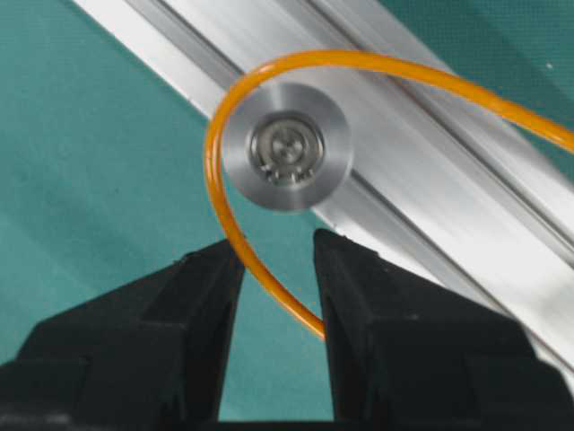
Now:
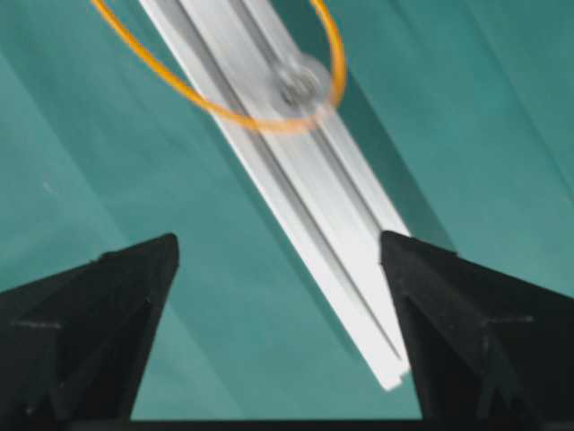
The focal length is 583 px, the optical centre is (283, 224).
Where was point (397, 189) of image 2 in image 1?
out of view
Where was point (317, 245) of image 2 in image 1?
out of view
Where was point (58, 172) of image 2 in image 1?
out of view
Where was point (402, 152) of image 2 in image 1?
out of view
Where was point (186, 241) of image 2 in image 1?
out of view
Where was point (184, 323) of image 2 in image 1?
out of view
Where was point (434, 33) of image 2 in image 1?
out of view
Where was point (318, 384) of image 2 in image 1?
out of view
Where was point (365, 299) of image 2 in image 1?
out of view
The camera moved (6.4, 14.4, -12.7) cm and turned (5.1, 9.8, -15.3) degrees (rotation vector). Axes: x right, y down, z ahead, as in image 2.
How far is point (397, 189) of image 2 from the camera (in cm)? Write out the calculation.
Match in image 1: out of view, so can't triangulate
Depth ≈ 36.1 cm
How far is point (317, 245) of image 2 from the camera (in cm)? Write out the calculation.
Match in image 1: out of view, so can't triangulate
Depth ≈ 34.0 cm
